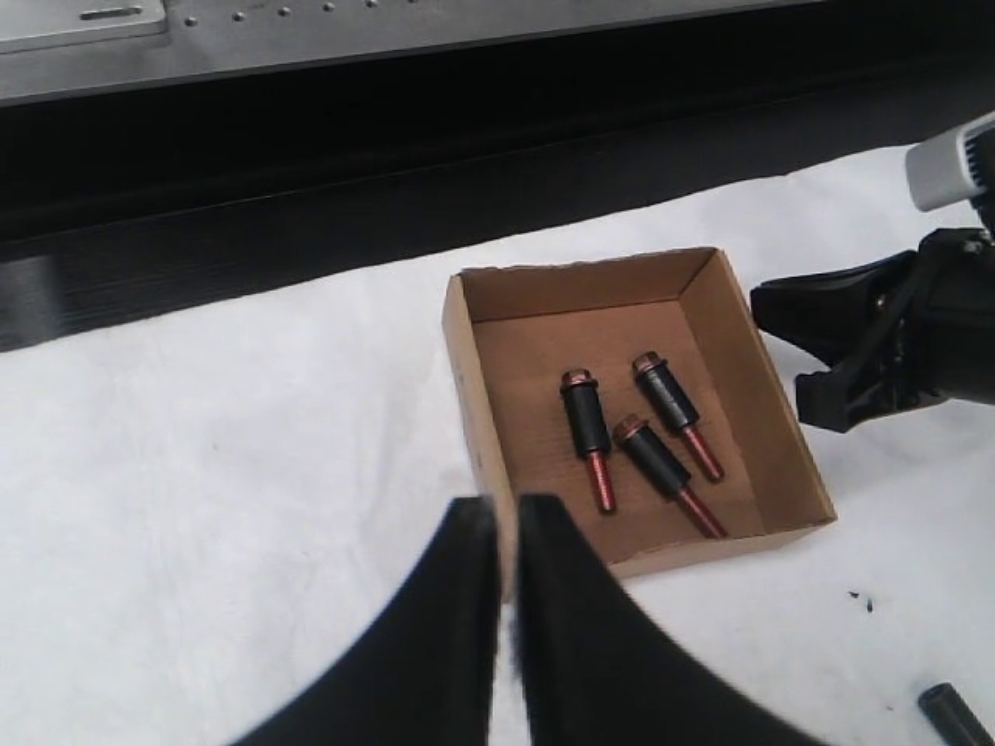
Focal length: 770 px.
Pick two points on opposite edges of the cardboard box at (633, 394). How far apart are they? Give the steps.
Real size ≈ 15.4 cm
Edge pixels: (607, 262), (669, 568)
Size in pixels = √((669 - 607)² + (568 - 262)²) = 312 px
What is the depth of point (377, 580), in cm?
34.7
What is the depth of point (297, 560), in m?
0.346
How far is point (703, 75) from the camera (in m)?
0.530
